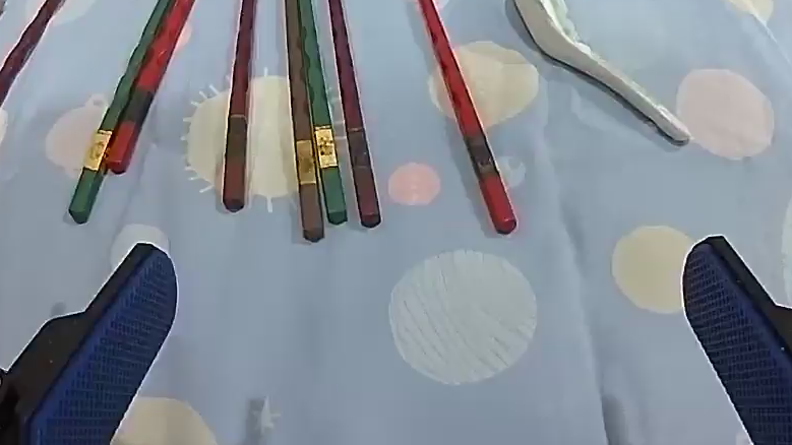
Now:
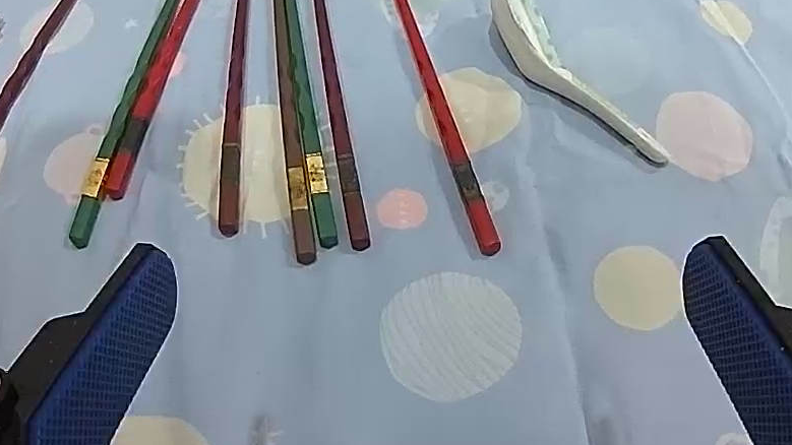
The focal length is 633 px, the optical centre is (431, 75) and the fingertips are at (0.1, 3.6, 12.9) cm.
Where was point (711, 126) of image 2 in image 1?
[732, 104]
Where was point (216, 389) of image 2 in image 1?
[216, 370]
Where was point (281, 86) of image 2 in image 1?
[290, 58]
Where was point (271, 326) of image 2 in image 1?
[277, 305]
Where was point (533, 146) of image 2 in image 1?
[550, 121]
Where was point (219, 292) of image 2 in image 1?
[222, 268]
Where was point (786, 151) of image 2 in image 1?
out of view
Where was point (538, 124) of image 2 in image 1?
[555, 98]
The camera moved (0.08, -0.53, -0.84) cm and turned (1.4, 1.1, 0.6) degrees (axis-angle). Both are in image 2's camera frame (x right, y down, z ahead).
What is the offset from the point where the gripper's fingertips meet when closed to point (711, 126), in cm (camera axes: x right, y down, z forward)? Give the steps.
Same point in image 1: (732, 104)
Lens distortion: too large to triangulate
Estimated depth ≈ 26.6 cm
Right of the camera ≈ 12.7 cm
Down from the camera ≈ 2.3 cm
From the fingertips = (right, down, depth) - fingertips = (12.7, 2.3, 26.6) - (0.1, 3.6, 12.9) = (12.6, -1.3, 13.7) cm
Between the fingers? no
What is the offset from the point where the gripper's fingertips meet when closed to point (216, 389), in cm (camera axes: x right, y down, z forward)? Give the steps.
Same point in image 1: (216, 370)
Lens distortion: too large to triangulate
Estimated depth ≈ 18.2 cm
Right of the camera ≈ -7.1 cm
Down from the camera ≈ 10.4 cm
From the fingertips = (right, down, depth) - fingertips = (-7.1, 10.4, 18.2) - (0.1, 3.6, 12.9) = (-7.2, 6.8, 5.3) cm
Between the fingers? no
